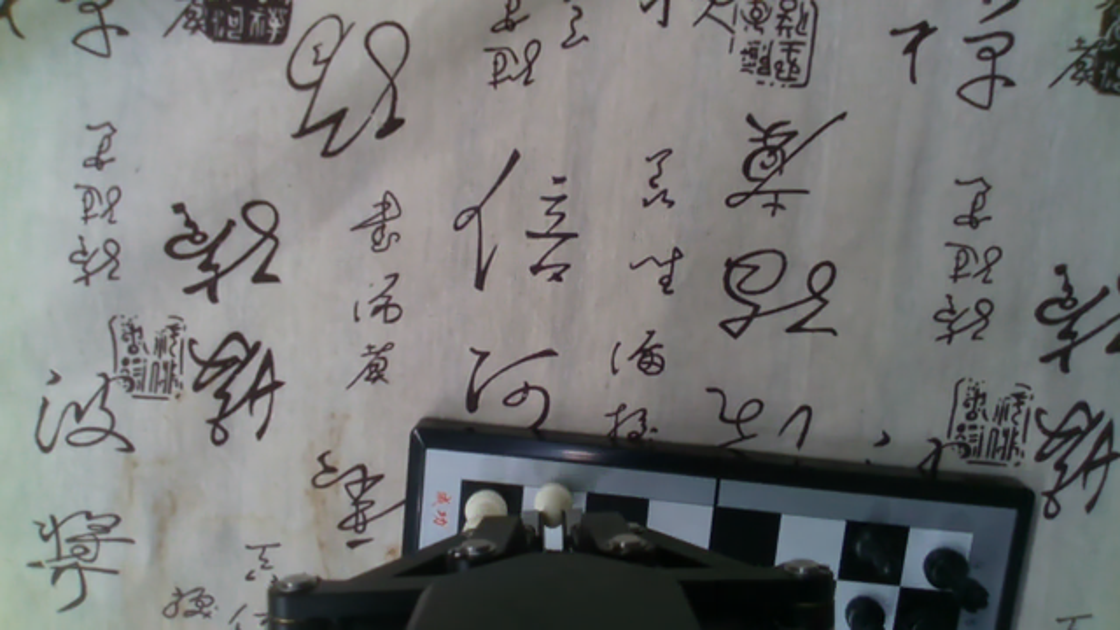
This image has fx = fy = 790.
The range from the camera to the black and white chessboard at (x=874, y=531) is 27.7 cm.
